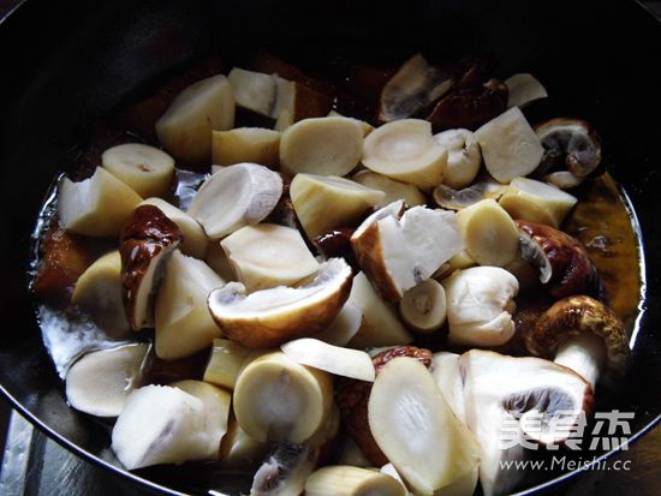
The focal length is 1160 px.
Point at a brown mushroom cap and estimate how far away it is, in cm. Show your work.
Position in the image: (144, 260)
Edges: (134, 329), (153, 205)
Span in the image = √((153 − 134)² + (329 − 205)²) = 125 px
Physical span ≈ 4.6 cm
Distance from the camera = focal length × physical span ÷ span in the image = 1160 × 4.6 ÷ 125 = 42.7 cm
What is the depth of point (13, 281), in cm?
46.9
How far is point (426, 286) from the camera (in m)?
0.44
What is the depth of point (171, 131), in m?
0.50
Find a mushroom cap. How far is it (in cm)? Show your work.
Position in the image: (281, 308)
Edges: (216, 323), (350, 290)
Span in the image = √((350 − 216)² + (323 − 290)²) = 138 px
Physical span ≈ 4.8 cm
Distance from the camera = focal length × physical span ÷ span in the image = 1160 × 4.8 ÷ 138 = 40.3 cm
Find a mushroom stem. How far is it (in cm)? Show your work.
Position in the image: (583, 356)
Edges: (564, 342), (600, 368)
Span in the image = √((600 − 564)² + (368 − 342)²) = 44 px
Physical span ≈ 1.6 cm
Distance from the camera = focal length × physical span ÷ span in the image = 1160 × 1.6 ÷ 44 = 42.2 cm
